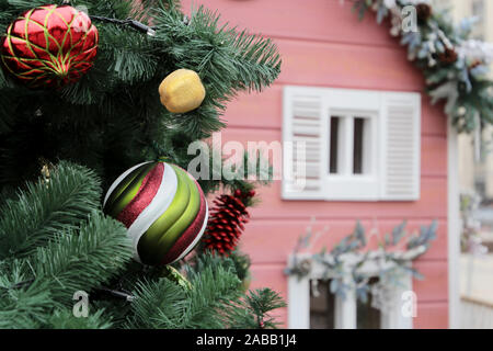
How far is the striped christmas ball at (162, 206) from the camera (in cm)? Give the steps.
Edge pixels: (130, 168), (188, 253)
Real size ≈ 9.3 cm
Apparent size = sqrt((188 - 130)^2 + (253 - 168)^2) = 103 px
Focal length ≈ 1420 px
Depth = focal length * real size / apparent size = 1420 * 9.3 / 103 = 128.2 cm
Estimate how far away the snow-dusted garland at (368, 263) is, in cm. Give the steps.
Edge pixels: (284, 273), (418, 271)
Real size ≈ 24.0 cm
Apparent size = sqrt((418 - 284)^2 + (273 - 271)^2) = 134 px
Depth = focal length * real size / apparent size = 1420 * 24.0 / 134 = 254.3 cm
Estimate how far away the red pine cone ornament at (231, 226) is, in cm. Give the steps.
Edge pixels: (237, 188), (219, 254)
Real size ≈ 6.8 cm
Apparent size = sqrt((237 - 219)^2 + (254 - 188)^2) = 68 px
Depth = focal length * real size / apparent size = 1420 * 6.8 / 68 = 142.0 cm
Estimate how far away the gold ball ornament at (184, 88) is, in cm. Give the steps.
Edge pixels: (158, 91), (205, 91)
Real size ≈ 4.2 cm
Apparent size = 205 - 158 = 47 px
Depth = focal length * real size / apparent size = 1420 * 4.2 / 47 = 126.9 cm
